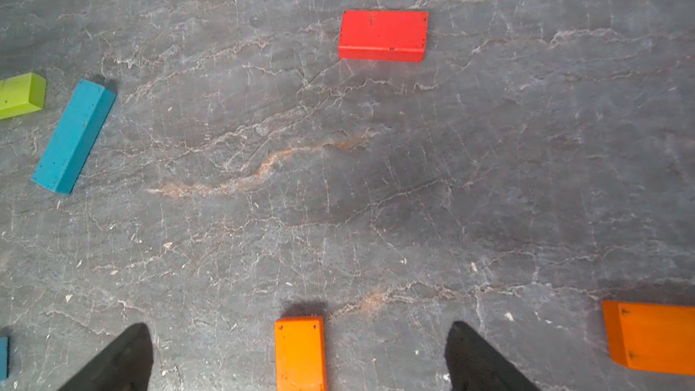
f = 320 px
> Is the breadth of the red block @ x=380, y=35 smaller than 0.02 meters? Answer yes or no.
no
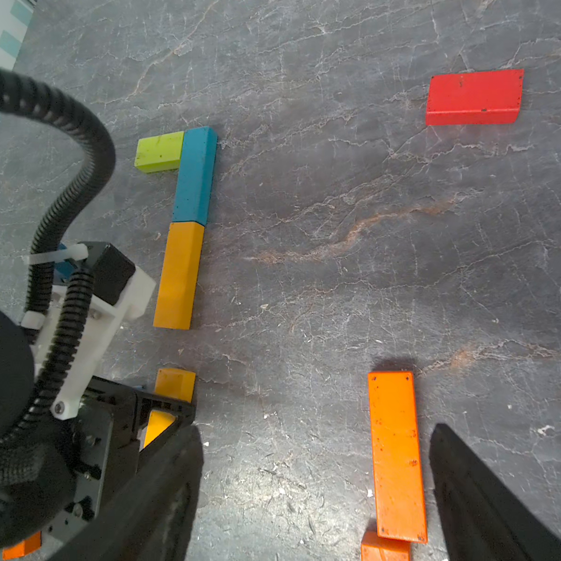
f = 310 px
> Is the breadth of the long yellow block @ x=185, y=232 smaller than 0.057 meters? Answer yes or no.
yes
